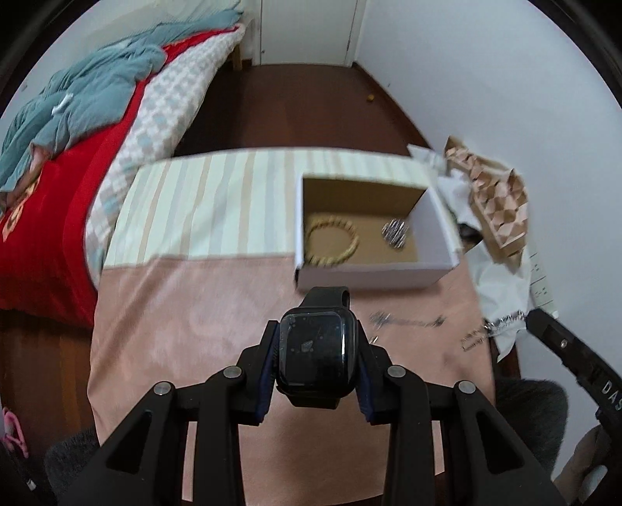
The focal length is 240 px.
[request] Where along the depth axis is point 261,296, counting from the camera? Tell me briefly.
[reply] Point 261,296 sits 27.6 cm from the camera.
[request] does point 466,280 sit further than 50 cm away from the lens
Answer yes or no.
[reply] No
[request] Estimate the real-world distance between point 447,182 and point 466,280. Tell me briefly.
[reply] Taking depth into account, point 447,182 and point 466,280 are 56.3 cm apart.
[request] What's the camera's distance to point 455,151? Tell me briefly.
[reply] Point 455,151 lies at roughly 75.4 cm from the camera.
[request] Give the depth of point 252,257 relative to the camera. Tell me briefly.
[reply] The depth of point 252,257 is 29.5 cm.
